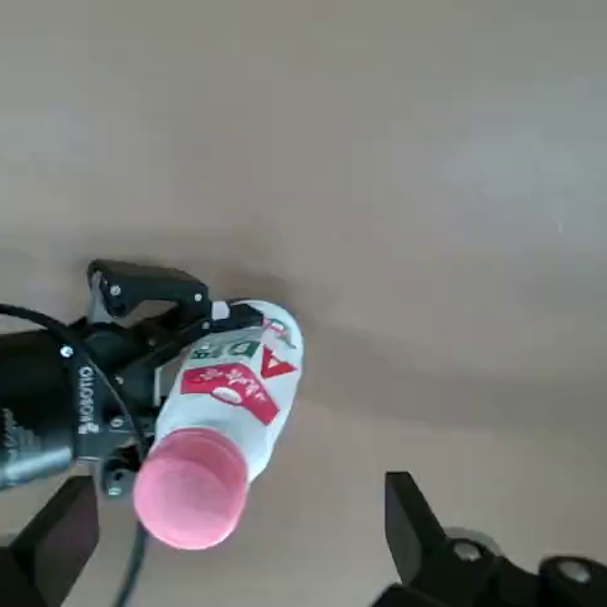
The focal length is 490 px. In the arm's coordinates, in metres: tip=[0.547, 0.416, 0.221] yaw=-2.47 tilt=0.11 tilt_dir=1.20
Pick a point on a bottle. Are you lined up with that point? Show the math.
Bottle: pixel (224, 414)
Going straight down, the gripper lands at: (269, 397)
Gap right in the picture ≈ -0.017 m
Gap up in the picture ≈ 0.002 m
Picture right, in the arm's axes = (cos(yaw), sin(yaw)) = (cos(-2.47), sin(-2.47)) = (-0.783, -0.622)
Picture up, in the arm's axes = (-sin(yaw), cos(yaw)) = (0.622, -0.783)
Move = gap right * picture right + gap up * picture up = -0.017 * (-0.783, -0.622) + 0.002 * (0.622, -0.783) = (0.015, 0.009) m
New position = tip + move = (0.547, 0.416) + (0.015, 0.009) = (0.562, 0.425) m
Length of the move = sqrt(0.015^2 + 0.009^2) = 0.017 m
Lined up (within 0.02 m)? 0.017 < 0.02, so yes
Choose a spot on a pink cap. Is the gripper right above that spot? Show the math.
Pink cap: pixel (190, 492)
Going straight down, the gripper lands at: (269, 397)
Gap right in the picture ≈ -0.023 m
Gap up in the picture ≈ -0.015 m
Picture right, in the arm's axes = (cos(yaw), sin(yaw)) = (cos(-2.47), sin(-2.47)) = (-0.783, -0.622)
Picture up, in the arm's axes = (-sin(yaw), cos(yaw)) = (0.622, -0.783)
Move = gap right * picture right + gap up * picture up = -0.023 * (-0.783, -0.622) + (-0.015) * (0.622, -0.783) = (0.009, 0.026) m
New position = tip + move = (0.547, 0.416) + (0.009, 0.026) = (0.556, 0.442) m
Length of the move = sqrt(0.009^2 + 0.026^2) = 0.028 m
Lined up (within 0.02 m)? 0.028 >= 0.02, so no
